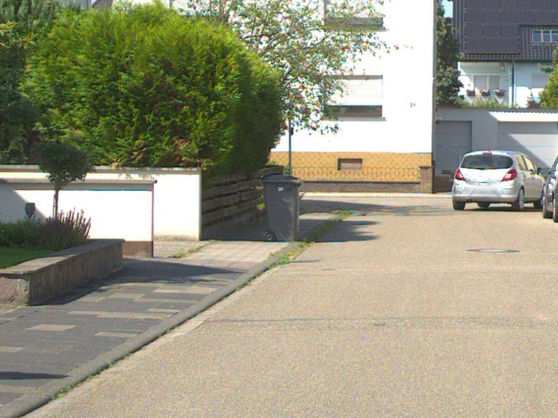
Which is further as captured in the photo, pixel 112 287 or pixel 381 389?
pixel 112 287

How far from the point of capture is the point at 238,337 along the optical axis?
17.9m

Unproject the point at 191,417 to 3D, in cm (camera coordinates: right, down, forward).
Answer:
(-49, 118, 1266)

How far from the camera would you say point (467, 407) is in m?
13.0

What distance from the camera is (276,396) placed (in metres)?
13.7

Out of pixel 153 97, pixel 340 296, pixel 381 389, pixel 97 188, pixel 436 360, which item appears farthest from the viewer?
pixel 153 97

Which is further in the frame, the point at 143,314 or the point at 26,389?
the point at 143,314

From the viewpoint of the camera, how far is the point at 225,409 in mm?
13046

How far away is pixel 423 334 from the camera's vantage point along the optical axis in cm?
1797

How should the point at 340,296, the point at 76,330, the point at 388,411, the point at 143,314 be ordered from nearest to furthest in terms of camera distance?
the point at 388,411 < the point at 76,330 < the point at 143,314 < the point at 340,296

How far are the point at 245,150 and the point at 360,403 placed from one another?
22.0 meters

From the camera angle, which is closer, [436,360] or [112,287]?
[436,360]

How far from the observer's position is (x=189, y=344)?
57.8 ft

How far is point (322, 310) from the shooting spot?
20.8 m

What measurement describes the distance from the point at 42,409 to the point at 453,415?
2.43 m

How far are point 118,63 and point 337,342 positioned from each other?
1820cm

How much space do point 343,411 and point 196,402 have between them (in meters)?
1.02

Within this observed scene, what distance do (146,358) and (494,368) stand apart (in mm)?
2728

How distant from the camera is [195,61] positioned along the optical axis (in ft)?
114

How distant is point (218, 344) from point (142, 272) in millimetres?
8088

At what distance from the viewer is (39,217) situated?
29.4 meters

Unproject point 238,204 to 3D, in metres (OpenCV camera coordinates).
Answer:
(-0.72, -0.08, 39.31)

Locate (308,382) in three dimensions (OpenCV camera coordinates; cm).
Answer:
(20, 113, 1456)
